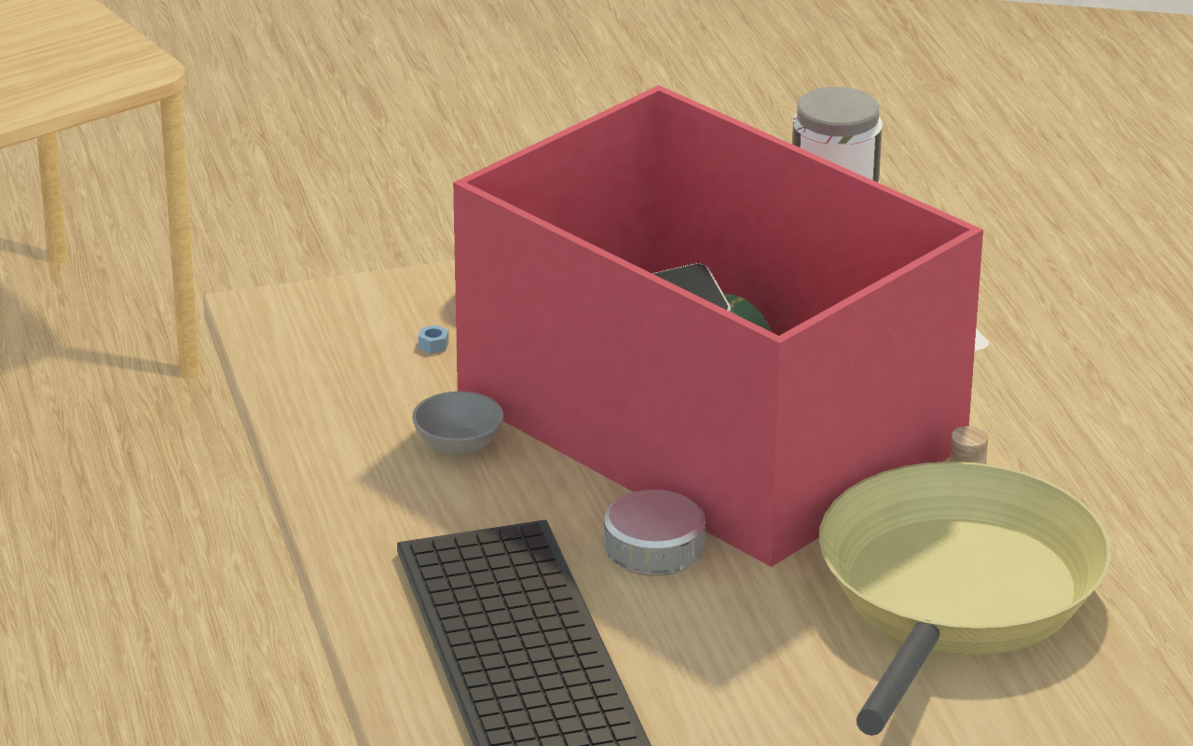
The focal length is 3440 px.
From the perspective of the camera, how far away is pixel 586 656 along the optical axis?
9.022 ft

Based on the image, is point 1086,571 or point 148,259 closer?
point 1086,571

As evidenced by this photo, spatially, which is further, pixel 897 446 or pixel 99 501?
pixel 99 501

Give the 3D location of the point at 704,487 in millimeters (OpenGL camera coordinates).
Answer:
(91, -96, -2907)

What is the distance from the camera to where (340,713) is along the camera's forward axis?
405.5 cm

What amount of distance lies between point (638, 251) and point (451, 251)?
5.865 ft

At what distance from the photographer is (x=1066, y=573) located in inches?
113.04

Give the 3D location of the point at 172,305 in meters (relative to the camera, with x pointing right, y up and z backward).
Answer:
(-0.596, 0.095, -4.848)

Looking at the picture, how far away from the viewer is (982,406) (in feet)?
15.200

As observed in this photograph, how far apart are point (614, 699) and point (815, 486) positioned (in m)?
0.298

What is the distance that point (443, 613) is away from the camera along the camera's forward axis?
2799 mm

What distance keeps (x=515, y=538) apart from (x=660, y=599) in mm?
137

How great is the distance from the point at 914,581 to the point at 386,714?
1.527 ft

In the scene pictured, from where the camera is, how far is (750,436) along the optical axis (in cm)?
283.8

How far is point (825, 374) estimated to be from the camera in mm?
2833

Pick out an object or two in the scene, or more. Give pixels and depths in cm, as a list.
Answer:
- can (654, 532): 286.5 cm
- keyboard (518, 640): 276.8 cm

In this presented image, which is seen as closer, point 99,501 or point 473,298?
point 473,298

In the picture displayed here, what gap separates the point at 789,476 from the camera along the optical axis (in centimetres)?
285.2
